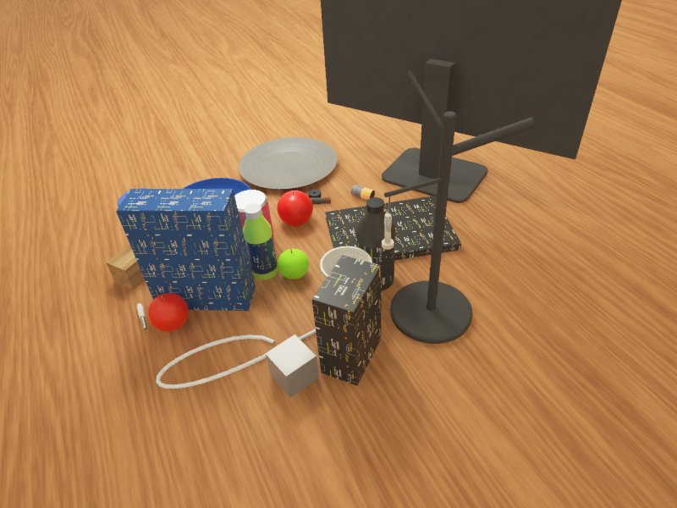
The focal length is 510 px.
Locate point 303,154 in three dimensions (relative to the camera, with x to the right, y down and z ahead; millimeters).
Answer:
(-92, -261, 1337)

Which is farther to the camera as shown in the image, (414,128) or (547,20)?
(414,128)

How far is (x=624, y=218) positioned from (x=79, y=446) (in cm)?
109.8

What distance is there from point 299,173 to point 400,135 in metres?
0.32

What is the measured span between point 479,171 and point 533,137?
194 mm

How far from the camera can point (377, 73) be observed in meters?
1.15

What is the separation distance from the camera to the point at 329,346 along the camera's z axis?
0.76 meters

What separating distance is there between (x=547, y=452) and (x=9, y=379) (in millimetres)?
849

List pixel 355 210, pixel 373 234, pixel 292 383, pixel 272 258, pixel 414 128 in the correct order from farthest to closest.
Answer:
1. pixel 414 128
2. pixel 355 210
3. pixel 272 258
4. pixel 373 234
5. pixel 292 383

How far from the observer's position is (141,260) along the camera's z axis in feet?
2.84

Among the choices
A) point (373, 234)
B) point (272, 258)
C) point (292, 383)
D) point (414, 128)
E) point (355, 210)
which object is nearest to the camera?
point (292, 383)

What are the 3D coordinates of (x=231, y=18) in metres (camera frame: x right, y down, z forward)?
(-0.481, -1.058, 2.283)

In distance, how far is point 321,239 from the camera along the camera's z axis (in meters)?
1.08

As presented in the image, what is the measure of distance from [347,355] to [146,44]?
6.035 ft

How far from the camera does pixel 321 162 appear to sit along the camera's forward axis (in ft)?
4.24

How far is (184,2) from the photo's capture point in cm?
252.5

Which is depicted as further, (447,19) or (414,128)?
(414,128)

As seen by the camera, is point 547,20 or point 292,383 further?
point 547,20

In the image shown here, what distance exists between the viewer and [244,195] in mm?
1020

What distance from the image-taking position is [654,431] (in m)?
0.72

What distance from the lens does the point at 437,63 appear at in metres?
1.04

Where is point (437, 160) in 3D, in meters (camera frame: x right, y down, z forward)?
(0.229, -0.215, 1.170)

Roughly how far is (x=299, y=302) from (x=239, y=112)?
2.759ft
